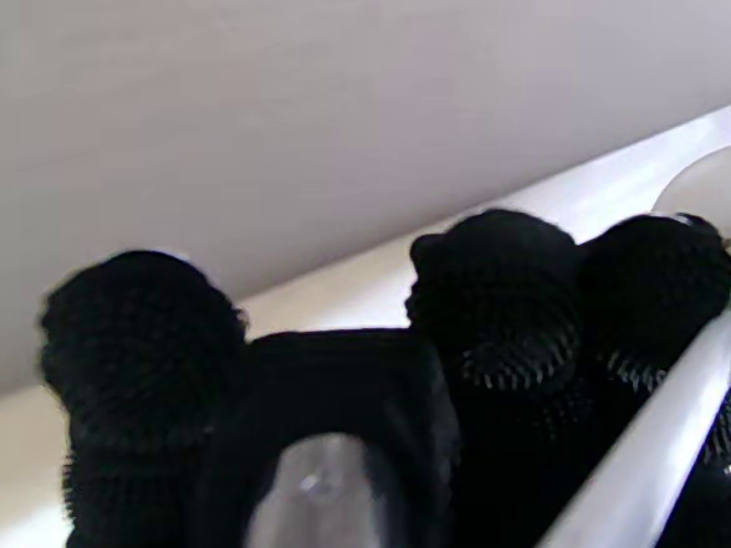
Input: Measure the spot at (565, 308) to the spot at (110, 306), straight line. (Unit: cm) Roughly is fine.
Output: I'd say 5 centimetres.
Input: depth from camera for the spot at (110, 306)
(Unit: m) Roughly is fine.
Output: I'd say 0.08 metres.
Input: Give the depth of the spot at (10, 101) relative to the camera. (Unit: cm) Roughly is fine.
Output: Depth: 23 centimetres.
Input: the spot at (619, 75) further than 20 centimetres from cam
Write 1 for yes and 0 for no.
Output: 1
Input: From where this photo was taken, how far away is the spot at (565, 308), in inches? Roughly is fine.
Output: It's 3 inches away.
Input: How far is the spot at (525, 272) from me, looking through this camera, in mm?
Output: The camera is 78 millimetres from the spot at (525, 272).
